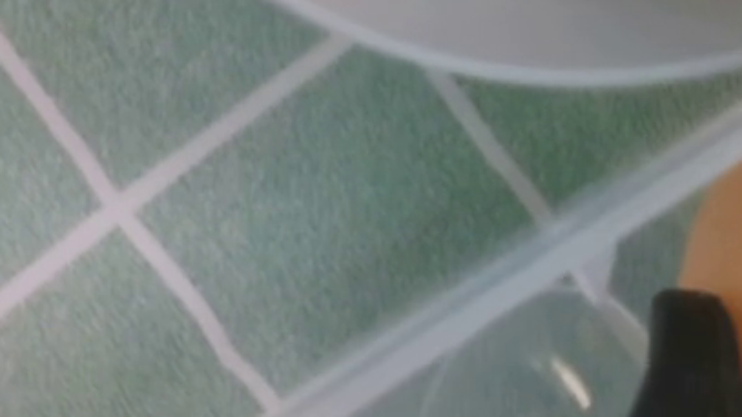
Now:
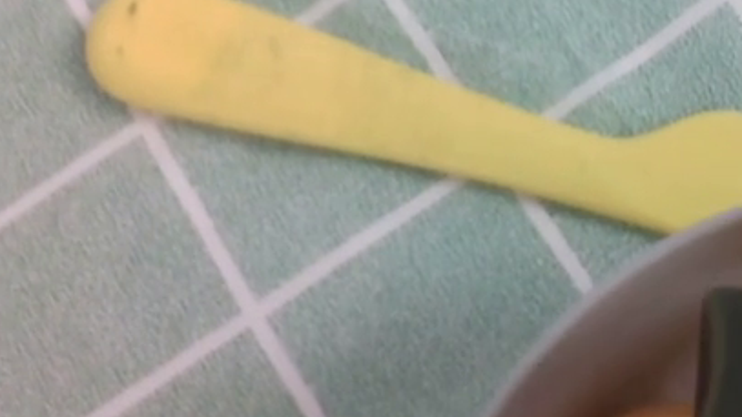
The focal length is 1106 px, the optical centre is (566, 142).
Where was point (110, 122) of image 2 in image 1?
out of view
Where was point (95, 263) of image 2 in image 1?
out of view
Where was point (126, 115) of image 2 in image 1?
out of view
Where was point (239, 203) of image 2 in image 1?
out of view
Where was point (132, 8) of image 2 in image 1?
out of view
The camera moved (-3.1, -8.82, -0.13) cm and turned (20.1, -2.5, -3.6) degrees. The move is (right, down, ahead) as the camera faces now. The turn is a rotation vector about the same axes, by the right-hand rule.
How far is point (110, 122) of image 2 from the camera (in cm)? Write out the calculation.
Same point in image 1: out of view, so can't triangulate
Estimated depth ~ 22.0 cm
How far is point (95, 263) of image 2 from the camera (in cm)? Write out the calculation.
Same point in image 1: out of view, so can't triangulate
Estimated depth ~ 21.2 cm
